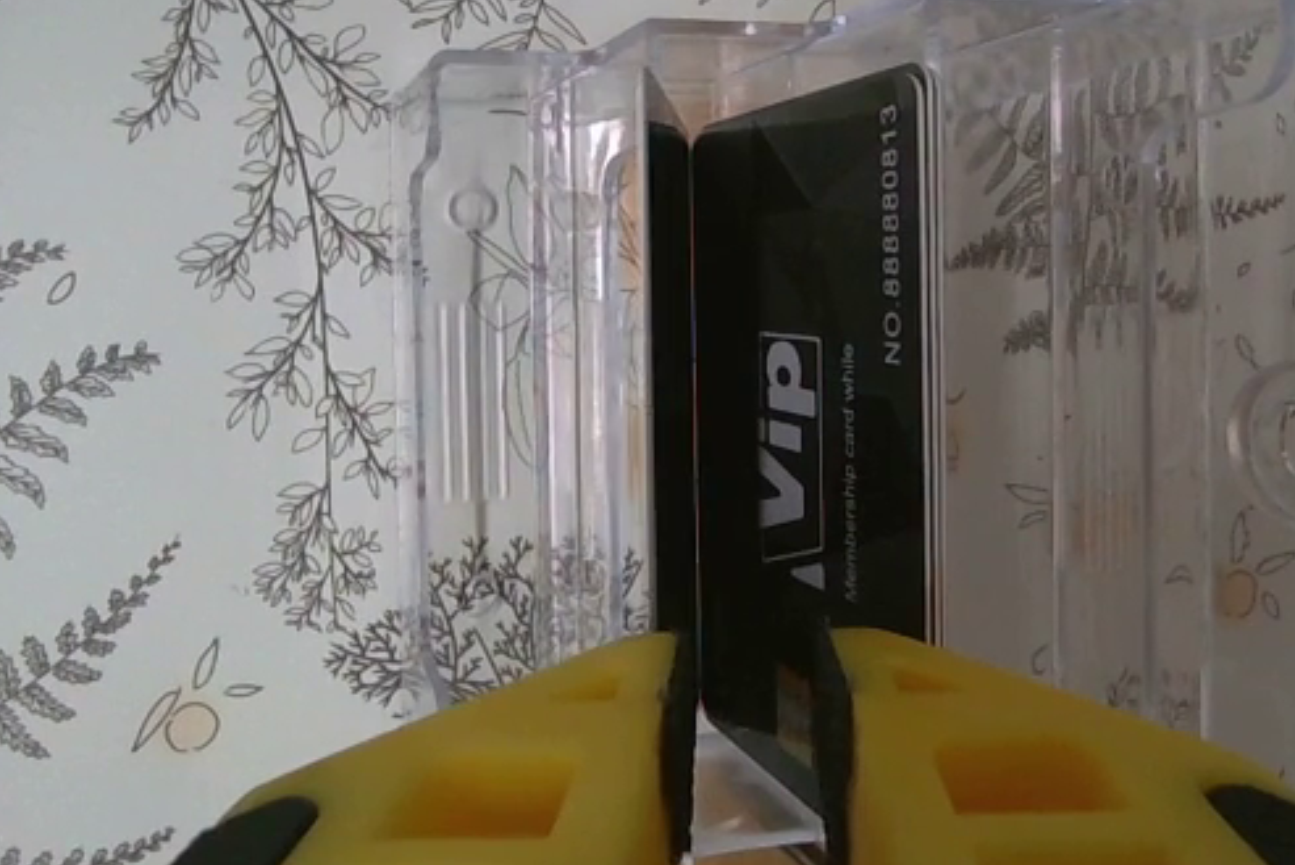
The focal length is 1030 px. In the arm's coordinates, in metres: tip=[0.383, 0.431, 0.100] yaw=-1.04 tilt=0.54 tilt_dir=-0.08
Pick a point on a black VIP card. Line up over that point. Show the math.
Black VIP card: pixel (805, 421)
Where the gripper would land: (648, 564)
Gap right in the image ≈ 0.015 m
Gap up in the image ≈ 0.020 m
Image right, in the arm's axes = (cos(yaw), sin(yaw)) = (cos(-1.04), sin(-1.04)) = (0.506, -0.862)
Image up, in the arm's axes = (-sin(yaw), cos(yaw)) = (0.862, 0.506)
Move = gap right × image right + gap up × image up = 0.015 × (0.506, -0.862) + 0.020 × (0.862, 0.506) = (0.025, -0.003) m
Target = tip + move = (0.383, 0.431) + (0.025, -0.003) = (0.408, 0.428) m
Distance to move = √(0.025² + (-0.003)²) = 0.025 m
Lined up already (within 0.02 m)? 0.025 ≥ 0.02, so no
